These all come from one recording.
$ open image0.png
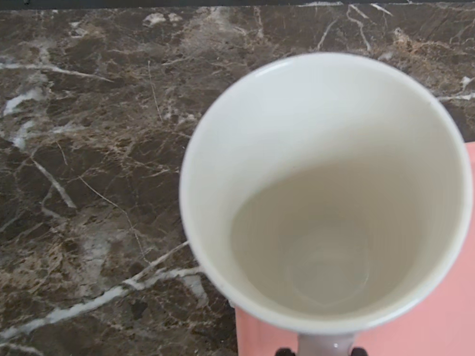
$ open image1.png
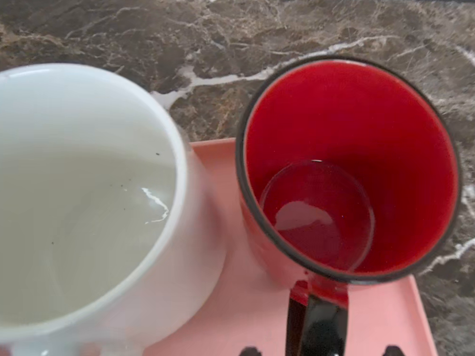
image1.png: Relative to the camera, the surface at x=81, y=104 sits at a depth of 13.1 centimetres.
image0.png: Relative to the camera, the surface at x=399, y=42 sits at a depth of 24.3 centimetres.
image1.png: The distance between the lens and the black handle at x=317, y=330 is 9.9 centimetres.
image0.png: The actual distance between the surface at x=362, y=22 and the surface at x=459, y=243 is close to 24.0 centimetres.
